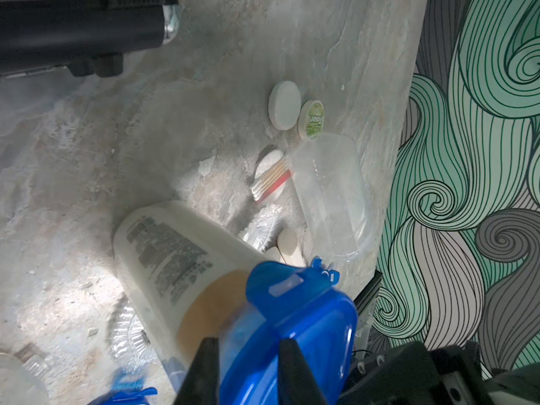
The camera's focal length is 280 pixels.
Distance from the fingertips to the blue lid at (306, 312): 0.03 m.
